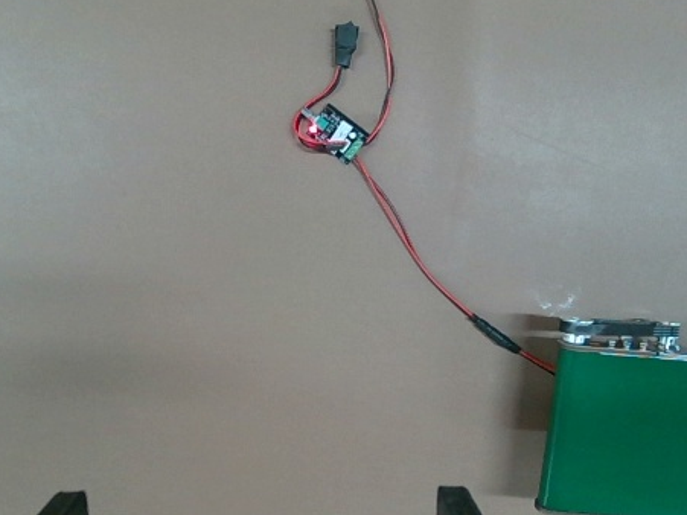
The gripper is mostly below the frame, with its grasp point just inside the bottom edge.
the small circuit board near <334, 128> forward distance from tips along the tool axis: 39.7 centimeters
left or right from the jaws to the small circuit board near <334, 128>: right
Cam view up-or-down from the gripper's centerline for the small circuit board near <334, 128>: up
